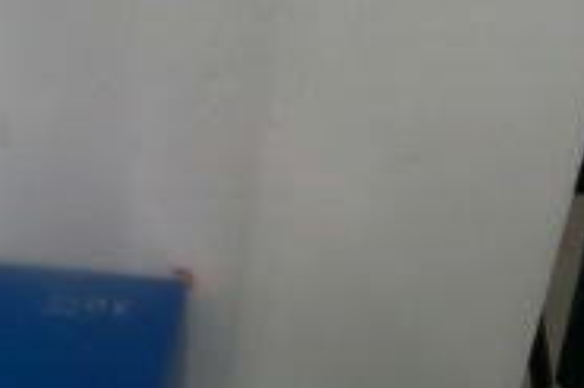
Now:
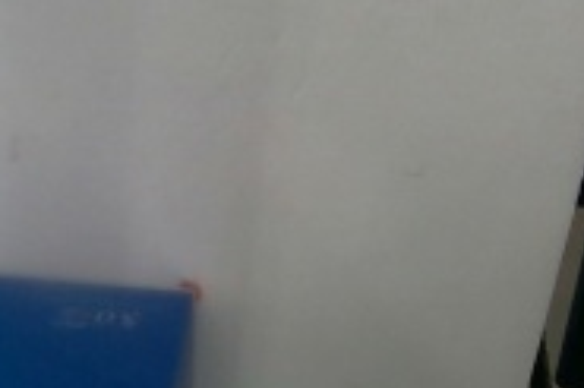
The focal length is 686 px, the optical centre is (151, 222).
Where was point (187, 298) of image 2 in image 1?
[180, 285]
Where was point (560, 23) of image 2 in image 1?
[560, 5]
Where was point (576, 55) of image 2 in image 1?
[576, 38]
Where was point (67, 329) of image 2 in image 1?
[58, 317]
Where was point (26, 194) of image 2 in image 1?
[16, 179]
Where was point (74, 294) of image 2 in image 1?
[65, 282]
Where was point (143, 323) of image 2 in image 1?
[135, 311]
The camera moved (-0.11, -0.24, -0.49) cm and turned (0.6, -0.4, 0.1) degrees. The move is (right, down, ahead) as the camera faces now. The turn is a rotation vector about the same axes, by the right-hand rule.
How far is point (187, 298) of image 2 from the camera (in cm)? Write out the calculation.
In image 1: (180, 285)
Lens distortion: small
With the camera's turn undone = (180, 285) rotated by (-0.6, 0.4, -0.1) degrees = (185, 292)
Parallax in y = 292 − 298 = -6 px, too small to triangulate
Depth by eye ≈ 28.5 cm
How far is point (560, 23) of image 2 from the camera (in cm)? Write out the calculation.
In image 1: (560, 5)
Lens distortion: small
With the camera's turn undone = (560, 5) rotated by (-0.6, 0.4, -0.1) degrees = (565, 11)
Parallax in y = 11 − 23 = -12 px
Pixels from centre = 11 − 222 = -211 px
Depth = (focal length × move down − pixels from centre × move ahead) / parallax = (686 × (-0.24) − (-211) × (-0.49)) / (-12) = (-164.64 − 103.39) / (-12) = -268.03 / (-12) = 22.3 cm
